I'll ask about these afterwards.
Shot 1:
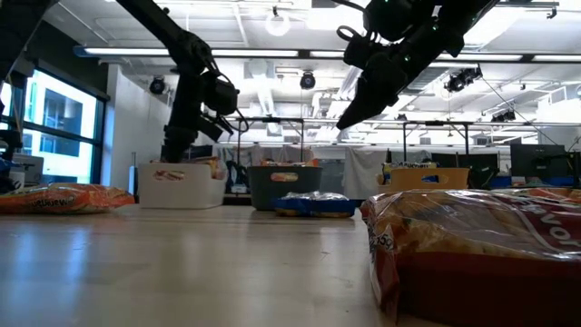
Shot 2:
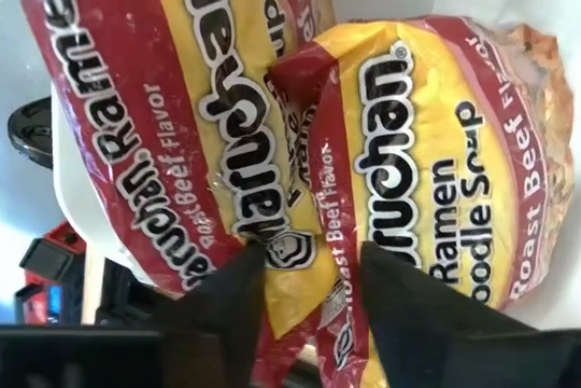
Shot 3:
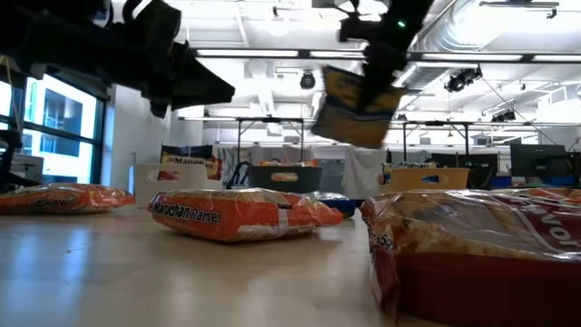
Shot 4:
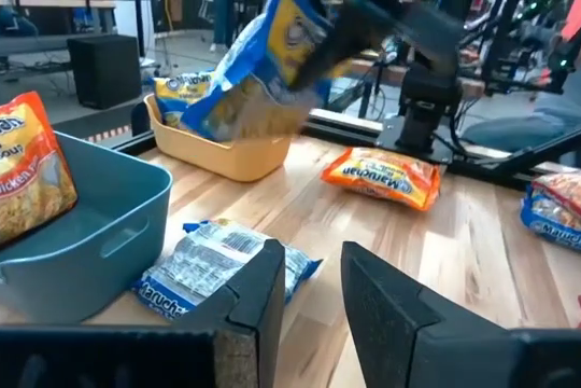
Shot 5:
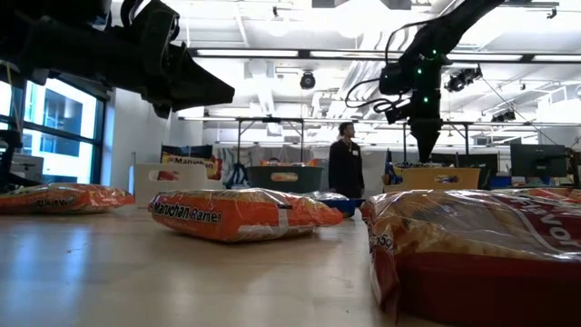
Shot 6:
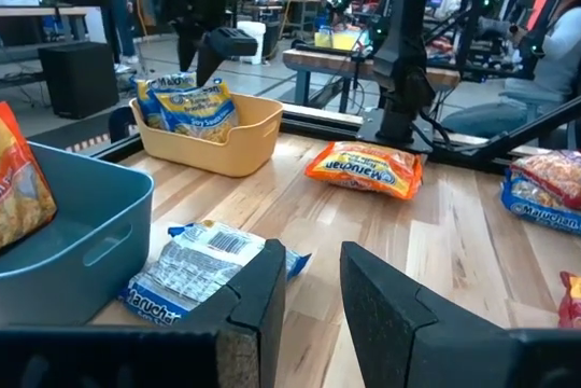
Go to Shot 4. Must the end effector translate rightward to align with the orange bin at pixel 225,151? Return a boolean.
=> False
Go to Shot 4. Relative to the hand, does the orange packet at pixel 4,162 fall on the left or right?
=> left
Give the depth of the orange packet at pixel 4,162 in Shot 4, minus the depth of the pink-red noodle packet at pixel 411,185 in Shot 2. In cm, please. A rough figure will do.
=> 22
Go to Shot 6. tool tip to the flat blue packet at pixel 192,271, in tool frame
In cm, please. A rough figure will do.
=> left 8, down 9, forward 14
